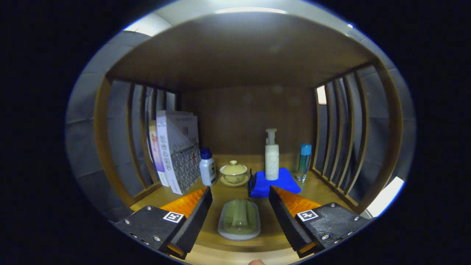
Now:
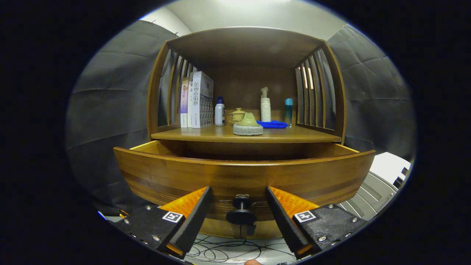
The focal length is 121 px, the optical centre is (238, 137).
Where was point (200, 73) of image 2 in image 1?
[164, 118]
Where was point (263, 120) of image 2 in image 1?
[268, 176]
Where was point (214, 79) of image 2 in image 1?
[198, 112]
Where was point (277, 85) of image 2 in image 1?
[289, 115]
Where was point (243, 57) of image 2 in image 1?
[236, 76]
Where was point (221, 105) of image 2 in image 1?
[208, 162]
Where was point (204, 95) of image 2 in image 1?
[181, 150]
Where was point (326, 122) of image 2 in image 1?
[351, 190]
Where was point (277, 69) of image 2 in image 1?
[289, 90]
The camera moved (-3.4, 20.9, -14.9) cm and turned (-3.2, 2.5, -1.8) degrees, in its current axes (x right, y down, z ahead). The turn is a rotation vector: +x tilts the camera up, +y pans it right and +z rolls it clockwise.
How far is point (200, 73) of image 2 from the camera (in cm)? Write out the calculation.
Match in image 1: (164, 118)
Lens distortion: too large to triangulate
Depth by eye ≈ 37.8 cm
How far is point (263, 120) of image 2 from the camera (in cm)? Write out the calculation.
Match in image 1: (268, 176)
Lens distortion: too large to triangulate
Depth by eye ≈ 51.2 cm
